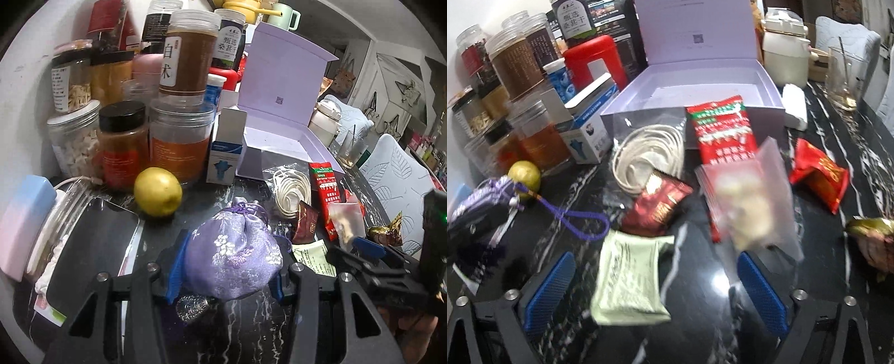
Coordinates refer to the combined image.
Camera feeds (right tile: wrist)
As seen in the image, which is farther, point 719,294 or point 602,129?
point 602,129

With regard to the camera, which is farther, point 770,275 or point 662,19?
point 662,19

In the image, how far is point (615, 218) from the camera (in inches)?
7.72

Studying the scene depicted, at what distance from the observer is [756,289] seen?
3.36 inches

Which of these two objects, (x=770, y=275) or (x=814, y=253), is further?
(x=814, y=253)

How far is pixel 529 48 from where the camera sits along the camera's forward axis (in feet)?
0.594

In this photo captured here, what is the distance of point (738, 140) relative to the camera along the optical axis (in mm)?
176

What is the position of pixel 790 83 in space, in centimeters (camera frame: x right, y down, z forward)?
(23.3, -18.9, 31.3)

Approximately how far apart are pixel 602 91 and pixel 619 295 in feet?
0.842

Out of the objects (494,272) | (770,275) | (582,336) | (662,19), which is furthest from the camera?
(662,19)

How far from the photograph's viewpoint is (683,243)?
0.166 metres

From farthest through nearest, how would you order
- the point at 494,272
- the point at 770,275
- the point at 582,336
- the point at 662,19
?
1. the point at 662,19
2. the point at 494,272
3. the point at 582,336
4. the point at 770,275

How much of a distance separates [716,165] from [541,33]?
0.303 meters

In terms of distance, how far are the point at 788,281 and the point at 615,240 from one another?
0.144 metres

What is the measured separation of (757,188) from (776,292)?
90 mm

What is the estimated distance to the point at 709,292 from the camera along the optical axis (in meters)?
0.132

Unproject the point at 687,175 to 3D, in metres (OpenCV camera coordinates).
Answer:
(0.018, -0.007, 0.220)

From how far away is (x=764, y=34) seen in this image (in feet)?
0.944

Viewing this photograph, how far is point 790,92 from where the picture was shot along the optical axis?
0.279m

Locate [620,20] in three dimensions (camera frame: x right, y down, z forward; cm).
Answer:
(-9.5, -33.9, 31.9)

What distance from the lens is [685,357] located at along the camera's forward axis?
3.95 inches

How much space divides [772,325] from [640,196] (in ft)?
0.484

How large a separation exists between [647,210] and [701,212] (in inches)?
1.93
